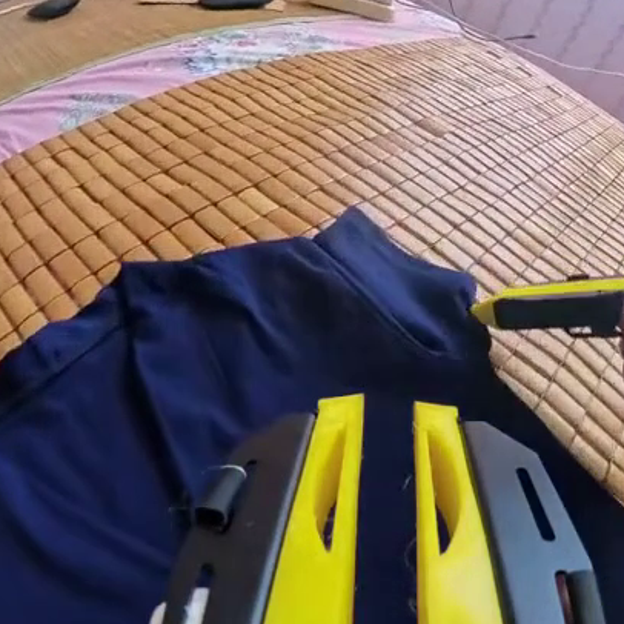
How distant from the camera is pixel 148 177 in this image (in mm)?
471

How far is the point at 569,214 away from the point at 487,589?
0.62 metres

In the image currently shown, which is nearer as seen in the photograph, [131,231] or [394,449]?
[394,449]

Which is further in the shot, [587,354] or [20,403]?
[587,354]

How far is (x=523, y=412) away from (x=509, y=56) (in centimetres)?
110.5

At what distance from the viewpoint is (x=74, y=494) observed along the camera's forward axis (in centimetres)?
25.8

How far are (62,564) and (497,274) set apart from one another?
0.47 metres

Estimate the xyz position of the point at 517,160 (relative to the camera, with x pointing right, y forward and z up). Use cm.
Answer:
(30.6, 61.5, 24.9)

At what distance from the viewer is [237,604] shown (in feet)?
0.20

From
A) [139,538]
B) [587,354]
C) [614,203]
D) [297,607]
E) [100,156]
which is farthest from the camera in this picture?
[614,203]

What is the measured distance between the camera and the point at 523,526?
0.07 meters

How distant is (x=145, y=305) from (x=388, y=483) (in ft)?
0.77

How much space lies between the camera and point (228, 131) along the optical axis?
0.54 meters

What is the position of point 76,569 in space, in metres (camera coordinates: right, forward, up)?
(-0.158, 0.224, -0.150)

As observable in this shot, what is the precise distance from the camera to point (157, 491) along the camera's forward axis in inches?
10.52

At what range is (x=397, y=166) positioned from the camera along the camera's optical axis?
54.0 cm

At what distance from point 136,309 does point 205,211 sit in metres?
0.14

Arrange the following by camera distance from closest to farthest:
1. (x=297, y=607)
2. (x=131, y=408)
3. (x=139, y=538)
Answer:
1. (x=297, y=607)
2. (x=139, y=538)
3. (x=131, y=408)

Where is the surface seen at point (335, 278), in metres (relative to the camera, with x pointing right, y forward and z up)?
(0.019, 0.368, 0.028)

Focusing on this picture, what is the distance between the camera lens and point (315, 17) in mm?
918

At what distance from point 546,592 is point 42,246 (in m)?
0.47

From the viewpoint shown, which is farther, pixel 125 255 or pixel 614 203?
pixel 614 203

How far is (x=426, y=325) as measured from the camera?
355 mm
